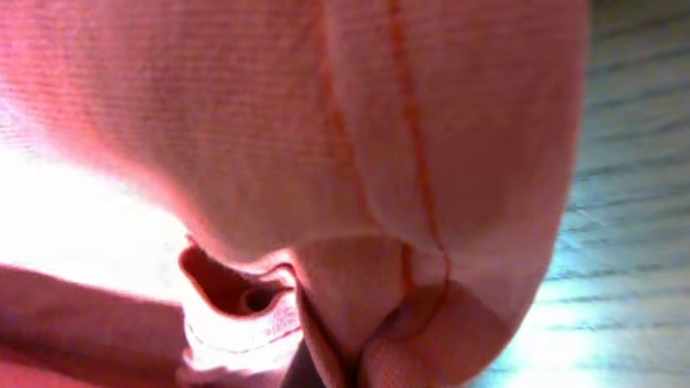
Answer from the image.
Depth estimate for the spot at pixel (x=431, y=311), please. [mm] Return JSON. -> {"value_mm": 86}
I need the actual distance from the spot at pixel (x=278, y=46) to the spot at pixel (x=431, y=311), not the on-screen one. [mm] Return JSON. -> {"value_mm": 56}
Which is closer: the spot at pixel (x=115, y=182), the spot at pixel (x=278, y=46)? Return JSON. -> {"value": "spot at pixel (x=278, y=46)"}
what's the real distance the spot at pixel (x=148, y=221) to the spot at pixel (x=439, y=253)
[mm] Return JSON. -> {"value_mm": 61}
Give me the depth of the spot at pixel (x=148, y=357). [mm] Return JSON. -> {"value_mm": 123}
